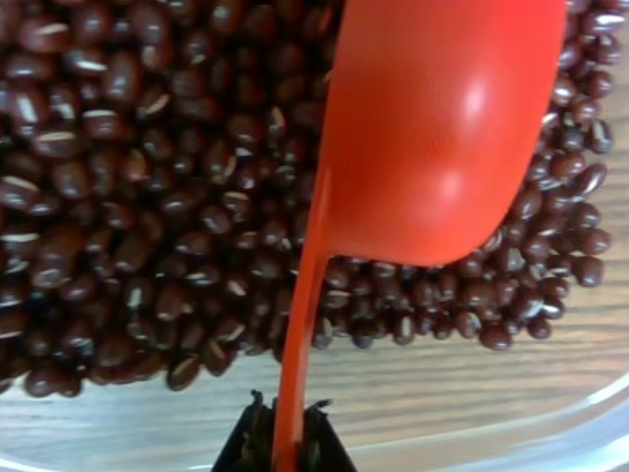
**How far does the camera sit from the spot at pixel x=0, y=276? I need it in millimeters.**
87 millimeters

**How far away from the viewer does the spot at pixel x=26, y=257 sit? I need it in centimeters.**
8.7 centimeters

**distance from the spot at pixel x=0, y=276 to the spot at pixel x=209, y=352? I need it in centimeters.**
4.1 centimeters

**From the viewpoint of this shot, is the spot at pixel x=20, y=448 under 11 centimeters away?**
nope

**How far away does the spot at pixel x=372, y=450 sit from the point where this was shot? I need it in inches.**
8.1 inches

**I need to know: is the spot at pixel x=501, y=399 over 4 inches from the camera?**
yep

